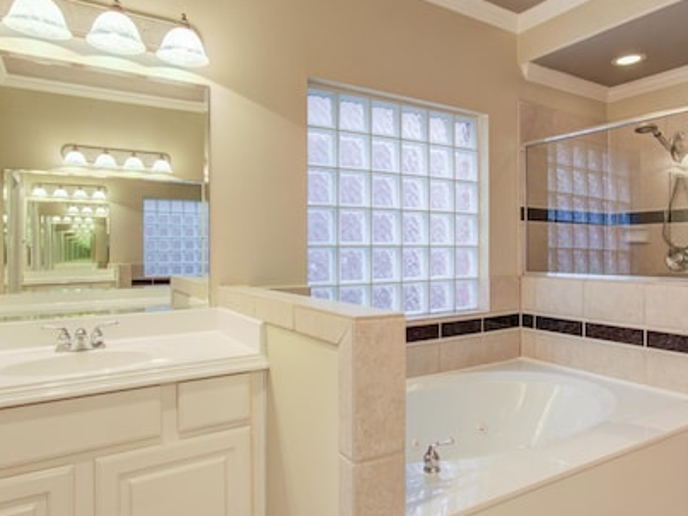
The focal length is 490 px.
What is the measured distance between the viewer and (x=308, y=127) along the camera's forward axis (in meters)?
2.29

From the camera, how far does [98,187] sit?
75.0 inches

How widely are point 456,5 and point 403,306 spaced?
1649mm

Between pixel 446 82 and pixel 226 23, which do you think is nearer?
pixel 226 23

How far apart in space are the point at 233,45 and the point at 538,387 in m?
2.18

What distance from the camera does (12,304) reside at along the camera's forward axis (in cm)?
175

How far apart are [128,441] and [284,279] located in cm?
93

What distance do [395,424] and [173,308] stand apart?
1124mm

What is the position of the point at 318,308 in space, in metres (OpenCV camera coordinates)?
(-0.06, 0.13, 1.30)

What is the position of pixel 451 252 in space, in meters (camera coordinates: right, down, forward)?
(0.62, -0.04, 2.79)

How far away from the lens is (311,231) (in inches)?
92.7

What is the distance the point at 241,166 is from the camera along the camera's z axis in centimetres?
206

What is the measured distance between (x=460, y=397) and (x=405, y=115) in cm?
150

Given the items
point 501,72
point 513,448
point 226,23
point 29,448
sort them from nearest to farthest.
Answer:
point 29,448
point 226,23
point 513,448
point 501,72

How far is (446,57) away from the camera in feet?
8.58

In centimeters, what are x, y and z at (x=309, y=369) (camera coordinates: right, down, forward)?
(-9, 31, 137)

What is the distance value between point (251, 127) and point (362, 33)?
30.4 inches

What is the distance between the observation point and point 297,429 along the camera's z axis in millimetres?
1448

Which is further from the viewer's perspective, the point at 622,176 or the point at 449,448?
the point at 622,176

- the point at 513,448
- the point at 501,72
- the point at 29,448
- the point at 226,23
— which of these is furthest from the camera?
the point at 501,72

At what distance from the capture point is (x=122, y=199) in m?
1.95

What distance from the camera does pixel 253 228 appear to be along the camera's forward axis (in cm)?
209
